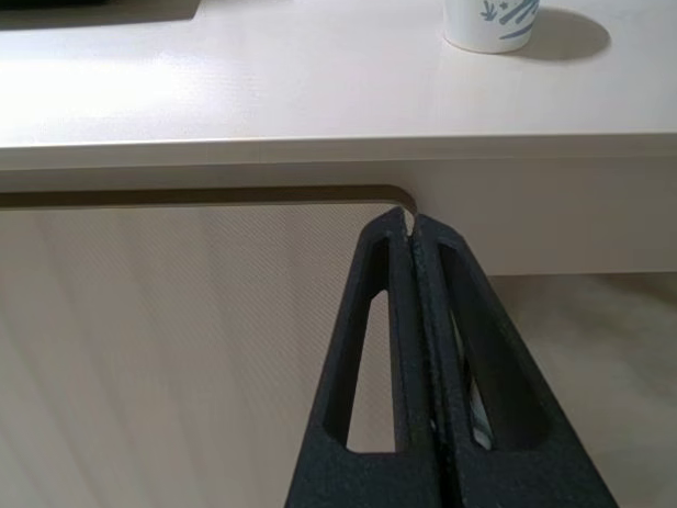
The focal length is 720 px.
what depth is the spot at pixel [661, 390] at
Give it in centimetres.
66.9 cm.

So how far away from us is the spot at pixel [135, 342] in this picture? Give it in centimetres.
The depth is 44.8 cm.

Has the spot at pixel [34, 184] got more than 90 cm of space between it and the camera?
no

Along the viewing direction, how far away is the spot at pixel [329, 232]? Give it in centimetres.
The camera is 38.7 cm from the spot at pixel [329, 232].

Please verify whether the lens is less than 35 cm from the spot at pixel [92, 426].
no

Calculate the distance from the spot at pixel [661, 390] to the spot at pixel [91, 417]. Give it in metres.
It's about 0.507 m.

